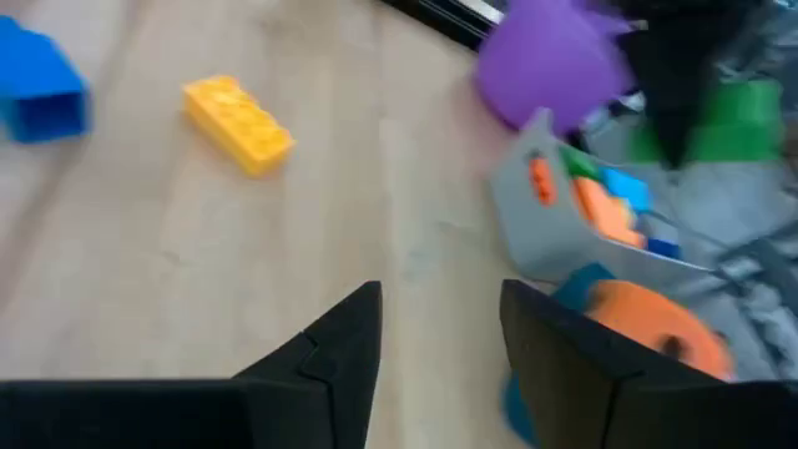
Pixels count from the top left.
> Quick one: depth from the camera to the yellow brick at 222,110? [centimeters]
~24.1 centimeters
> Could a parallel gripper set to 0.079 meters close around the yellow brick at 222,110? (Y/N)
Y
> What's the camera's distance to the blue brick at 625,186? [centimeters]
~38.8 centimeters
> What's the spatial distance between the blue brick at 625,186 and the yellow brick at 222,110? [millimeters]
~357 millimeters
